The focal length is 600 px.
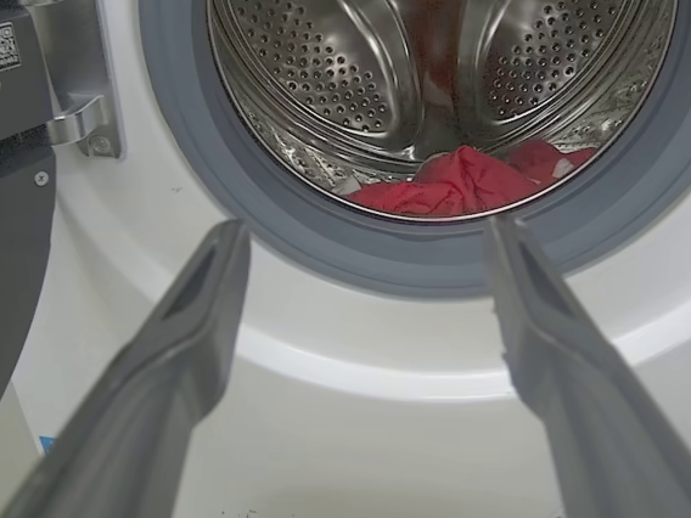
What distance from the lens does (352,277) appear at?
0.421 m

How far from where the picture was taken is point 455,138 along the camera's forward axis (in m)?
0.769

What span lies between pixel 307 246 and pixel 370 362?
0.112 m

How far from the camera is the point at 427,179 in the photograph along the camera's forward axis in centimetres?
55.5

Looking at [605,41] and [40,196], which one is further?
[605,41]

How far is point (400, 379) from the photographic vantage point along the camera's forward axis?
1.522 feet

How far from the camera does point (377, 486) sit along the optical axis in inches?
20.84

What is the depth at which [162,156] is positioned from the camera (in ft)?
1.256

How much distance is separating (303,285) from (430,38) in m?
0.409

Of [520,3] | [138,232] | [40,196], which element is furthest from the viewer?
[520,3]

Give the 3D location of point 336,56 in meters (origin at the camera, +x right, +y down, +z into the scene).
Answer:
(-0.012, -0.251, 0.726)

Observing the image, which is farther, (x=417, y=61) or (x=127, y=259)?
(x=417, y=61)

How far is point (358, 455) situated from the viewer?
0.506 metres

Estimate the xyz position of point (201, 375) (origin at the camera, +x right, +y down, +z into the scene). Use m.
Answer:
(-0.020, 0.016, 0.087)

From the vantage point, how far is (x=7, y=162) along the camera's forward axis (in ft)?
1.013

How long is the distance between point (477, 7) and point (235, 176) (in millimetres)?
437

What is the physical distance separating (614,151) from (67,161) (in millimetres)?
360

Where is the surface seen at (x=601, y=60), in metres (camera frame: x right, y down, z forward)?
(0.313, -0.243, 0.699)

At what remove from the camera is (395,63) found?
71.9 centimetres

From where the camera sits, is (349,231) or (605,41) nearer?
(349,231)

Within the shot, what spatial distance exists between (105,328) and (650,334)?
38.4 cm

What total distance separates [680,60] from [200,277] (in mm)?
353

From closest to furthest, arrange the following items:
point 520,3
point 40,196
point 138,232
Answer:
point 40,196, point 138,232, point 520,3
